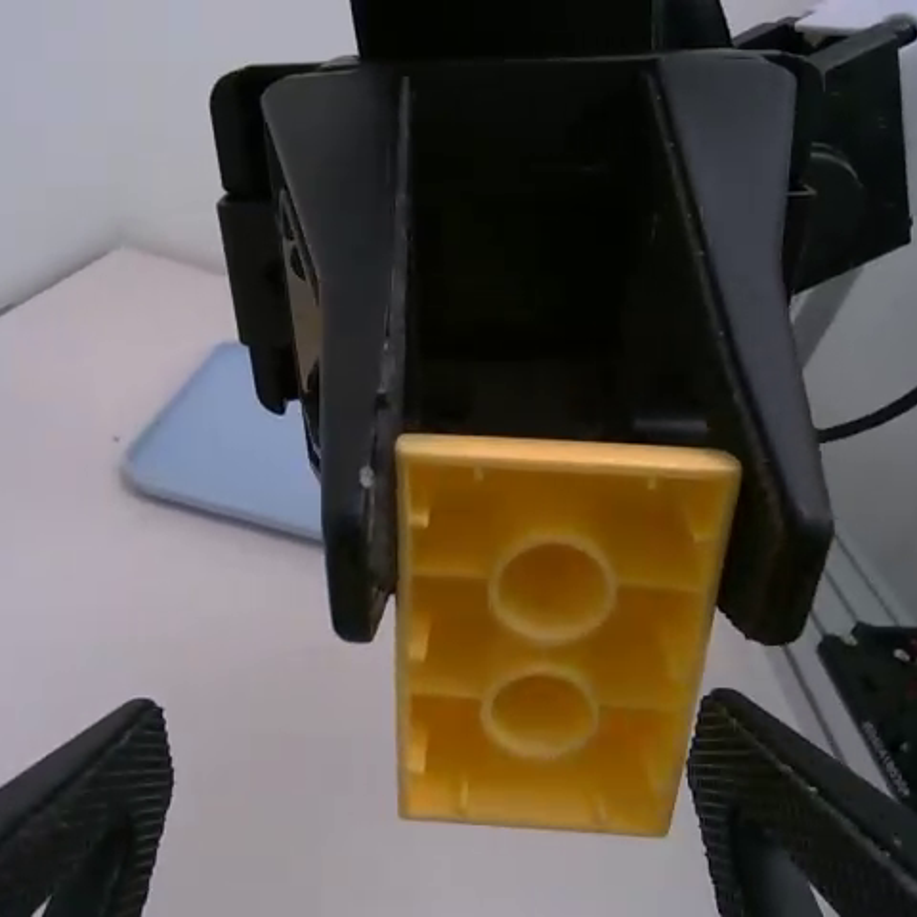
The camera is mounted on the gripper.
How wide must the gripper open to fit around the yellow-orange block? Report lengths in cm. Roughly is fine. 3 centimetres
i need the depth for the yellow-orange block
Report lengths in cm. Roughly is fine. 7 centimetres
